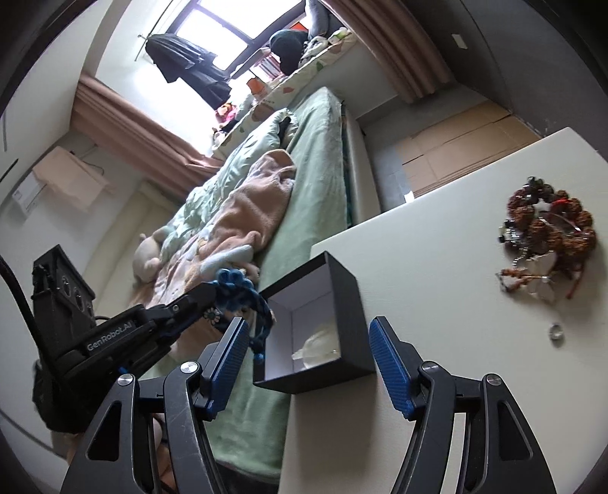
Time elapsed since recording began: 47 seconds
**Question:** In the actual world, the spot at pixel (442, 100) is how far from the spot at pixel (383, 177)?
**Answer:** about 75.8 centimetres

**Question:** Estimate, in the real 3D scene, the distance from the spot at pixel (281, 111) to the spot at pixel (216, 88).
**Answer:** about 131.1 centimetres

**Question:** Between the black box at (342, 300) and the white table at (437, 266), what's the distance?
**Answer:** about 9.9 centimetres

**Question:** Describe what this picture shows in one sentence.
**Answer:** Robotic grippers work above a white table holding an open dark box and a pile of beaded jewelry, with a bed and a bright window behind.

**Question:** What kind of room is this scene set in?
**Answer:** The scene is set in a bedroom.

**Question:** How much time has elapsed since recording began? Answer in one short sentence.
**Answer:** 47 seconds have elapsed since recording began.

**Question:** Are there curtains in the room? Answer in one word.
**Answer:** Yes

